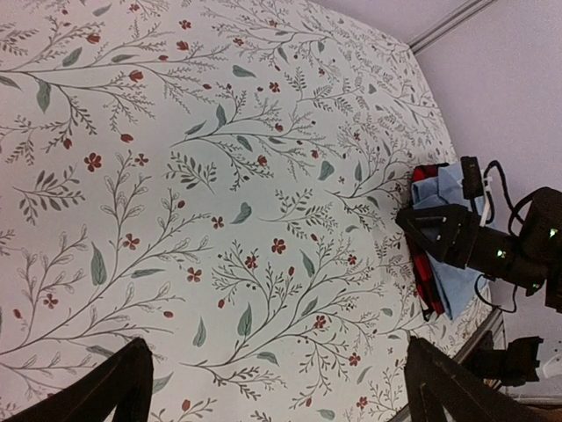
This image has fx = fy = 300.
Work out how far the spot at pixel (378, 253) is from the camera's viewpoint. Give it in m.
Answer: approximately 0.381 meters
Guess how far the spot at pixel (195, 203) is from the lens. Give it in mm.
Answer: approximately 271 millimeters
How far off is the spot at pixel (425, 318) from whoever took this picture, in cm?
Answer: approximately 40.6 centimeters
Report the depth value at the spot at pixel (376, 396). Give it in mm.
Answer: approximately 321 millimeters
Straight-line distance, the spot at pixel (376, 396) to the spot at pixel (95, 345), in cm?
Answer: approximately 33.0 centimeters
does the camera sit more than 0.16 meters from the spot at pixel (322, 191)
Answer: yes
